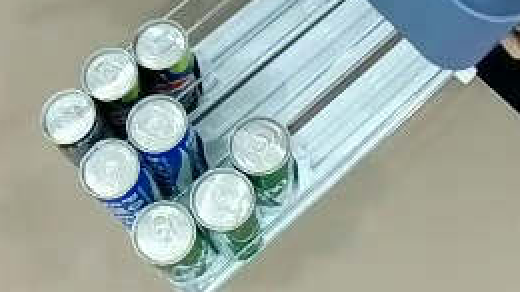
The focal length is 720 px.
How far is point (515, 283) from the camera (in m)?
0.659
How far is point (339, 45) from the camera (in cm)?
75.9
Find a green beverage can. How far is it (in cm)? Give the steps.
Pixel: (263, 159)
Edges: (237, 167), (292, 155)
Size in pixels = sqrt((292 - 237)^2 + (167 - 155)^2) = 56 px
Real size ≈ 4.5 cm
Depth = focal length * real size / size in pixels = 720 * 4.5 / 56 = 57.9 cm
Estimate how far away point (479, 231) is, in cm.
68.1
